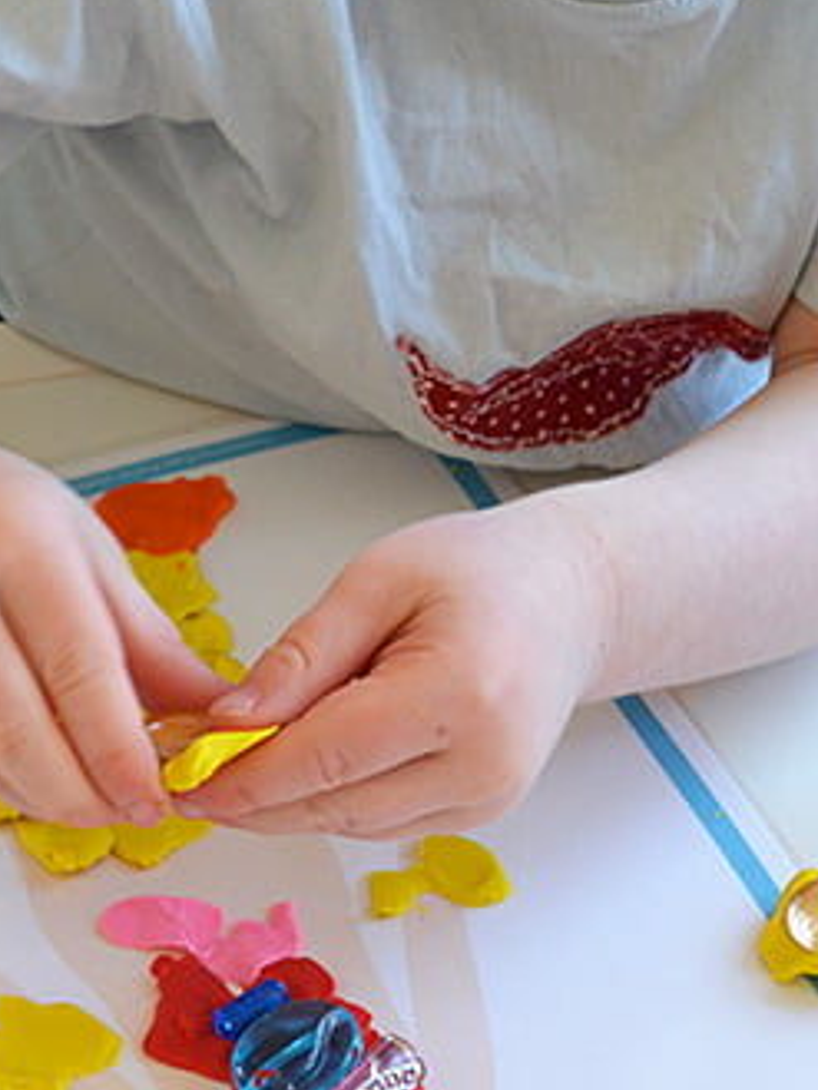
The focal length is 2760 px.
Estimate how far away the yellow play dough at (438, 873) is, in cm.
65.0
